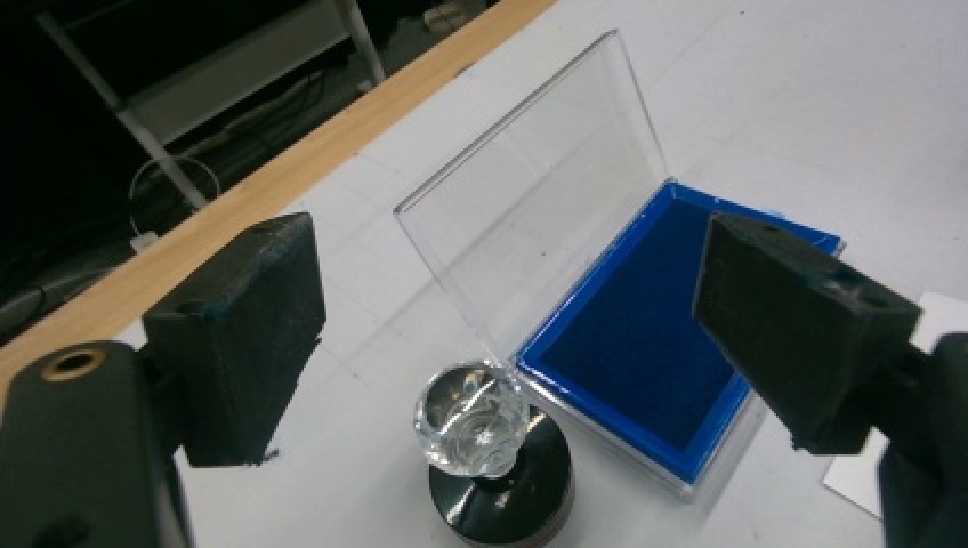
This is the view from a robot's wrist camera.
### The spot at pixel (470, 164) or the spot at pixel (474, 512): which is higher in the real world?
spot at pixel (470, 164)

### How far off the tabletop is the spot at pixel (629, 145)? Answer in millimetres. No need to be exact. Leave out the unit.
41

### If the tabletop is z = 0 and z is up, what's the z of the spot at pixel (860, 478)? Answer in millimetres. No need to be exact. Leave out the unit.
0

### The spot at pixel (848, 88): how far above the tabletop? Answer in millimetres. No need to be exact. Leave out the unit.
0

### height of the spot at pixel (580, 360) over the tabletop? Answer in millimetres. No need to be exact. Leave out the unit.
15

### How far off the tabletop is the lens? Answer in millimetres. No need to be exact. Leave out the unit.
201

